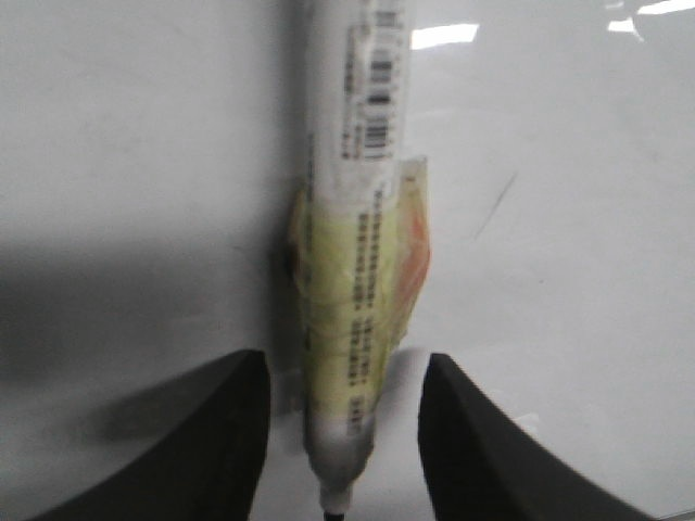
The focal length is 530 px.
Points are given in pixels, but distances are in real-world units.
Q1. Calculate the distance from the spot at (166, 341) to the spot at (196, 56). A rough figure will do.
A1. Estimated: 6cm.

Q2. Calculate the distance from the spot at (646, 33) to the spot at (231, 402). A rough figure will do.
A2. Estimated: 11cm.

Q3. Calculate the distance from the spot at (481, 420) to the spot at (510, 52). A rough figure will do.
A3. Estimated: 7cm.

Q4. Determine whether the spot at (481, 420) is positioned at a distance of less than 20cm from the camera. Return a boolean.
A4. True

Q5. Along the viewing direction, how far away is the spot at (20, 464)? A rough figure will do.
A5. 13cm, roughly.

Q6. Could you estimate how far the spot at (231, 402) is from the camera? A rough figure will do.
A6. About 9cm from the camera.

